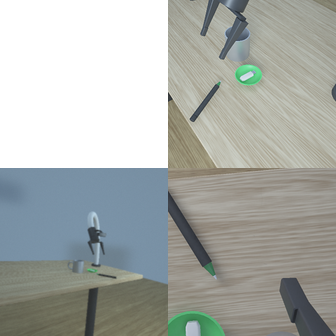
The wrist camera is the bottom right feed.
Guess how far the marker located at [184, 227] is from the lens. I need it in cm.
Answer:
The camera is 24.5 cm from the marker located at [184, 227].
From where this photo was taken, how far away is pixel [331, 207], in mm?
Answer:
Depth: 287 mm.
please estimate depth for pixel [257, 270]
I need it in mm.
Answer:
About 272 mm from the camera.
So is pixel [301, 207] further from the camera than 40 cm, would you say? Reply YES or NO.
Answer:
NO
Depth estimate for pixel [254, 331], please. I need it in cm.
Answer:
I'd estimate 27.0 cm.
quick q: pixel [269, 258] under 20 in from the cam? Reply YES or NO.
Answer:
YES
